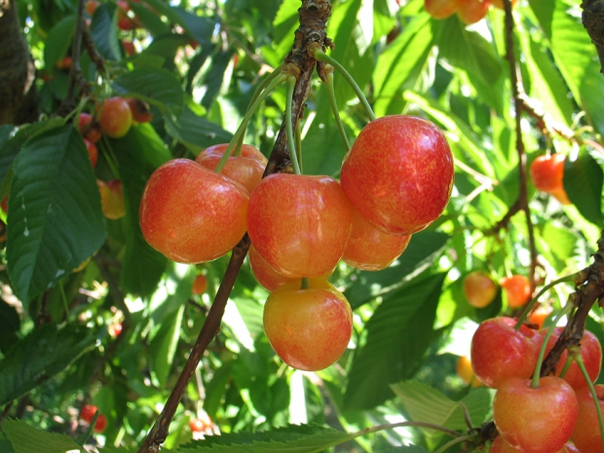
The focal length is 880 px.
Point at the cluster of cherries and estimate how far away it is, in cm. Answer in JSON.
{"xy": [303, 223], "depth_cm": 18.4}
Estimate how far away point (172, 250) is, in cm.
19.3
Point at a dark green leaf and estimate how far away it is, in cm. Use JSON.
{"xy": [52, 211], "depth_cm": 27.3}
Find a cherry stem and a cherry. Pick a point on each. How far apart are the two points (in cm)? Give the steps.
Cherry stem: pixel (248, 117), depth ≈ 19.6 cm
Cherry: pixel (398, 173), depth ≈ 18.3 cm
Difference across the image ≈ 3.5 cm
Depth difference = 19.6 - 18.3 = 1.3 cm
Distance = √(difference across the image² + depth difference²) = √(3.5² + 1.3²) = 3.7 cm
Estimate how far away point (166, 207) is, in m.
0.19
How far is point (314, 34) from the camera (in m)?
0.20
